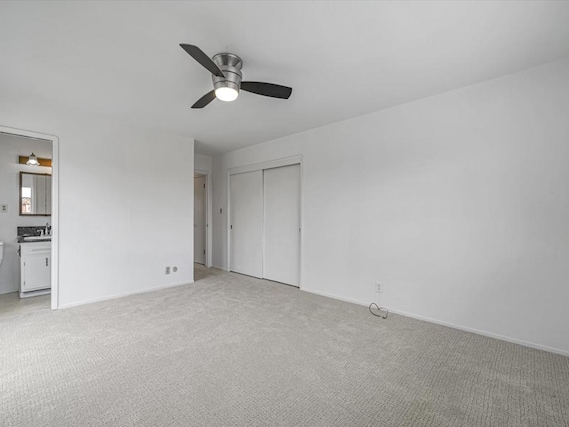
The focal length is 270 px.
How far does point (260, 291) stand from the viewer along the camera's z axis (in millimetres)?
4162

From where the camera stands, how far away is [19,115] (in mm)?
2984

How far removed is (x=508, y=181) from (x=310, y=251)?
244cm

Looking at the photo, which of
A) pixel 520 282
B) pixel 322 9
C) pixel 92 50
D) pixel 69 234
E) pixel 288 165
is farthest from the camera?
pixel 288 165

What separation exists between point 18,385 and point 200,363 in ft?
3.95

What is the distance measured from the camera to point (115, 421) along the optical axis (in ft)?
4.90

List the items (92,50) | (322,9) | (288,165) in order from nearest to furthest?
(322,9) → (92,50) → (288,165)

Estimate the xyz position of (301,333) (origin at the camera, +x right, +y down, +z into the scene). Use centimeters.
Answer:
(16, 119, 271)

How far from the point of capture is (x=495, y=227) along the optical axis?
2702 mm

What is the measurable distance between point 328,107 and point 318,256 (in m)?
2.06

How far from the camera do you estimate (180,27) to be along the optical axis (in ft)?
6.10

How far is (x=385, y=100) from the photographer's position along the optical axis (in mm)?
3155

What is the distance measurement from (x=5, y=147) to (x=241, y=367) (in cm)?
474

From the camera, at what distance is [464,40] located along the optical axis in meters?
2.09

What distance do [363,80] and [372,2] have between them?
99 cm

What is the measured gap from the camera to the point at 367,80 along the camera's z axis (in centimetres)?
267

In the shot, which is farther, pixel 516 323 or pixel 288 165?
pixel 288 165

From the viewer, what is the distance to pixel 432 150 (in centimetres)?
306

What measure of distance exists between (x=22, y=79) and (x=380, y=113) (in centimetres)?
387

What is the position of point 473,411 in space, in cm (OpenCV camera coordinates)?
(114, 120, 170)

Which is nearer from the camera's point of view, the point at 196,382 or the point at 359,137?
the point at 196,382

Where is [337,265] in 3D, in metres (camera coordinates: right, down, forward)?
(0.73, 0.73, 3.85)

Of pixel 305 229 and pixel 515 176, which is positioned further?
pixel 305 229
